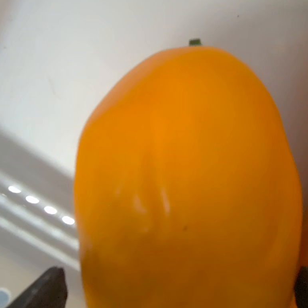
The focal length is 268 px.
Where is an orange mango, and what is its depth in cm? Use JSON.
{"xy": [186, 169], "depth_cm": 7.1}
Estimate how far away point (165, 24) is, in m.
0.121
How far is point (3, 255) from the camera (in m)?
0.141
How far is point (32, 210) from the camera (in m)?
0.137
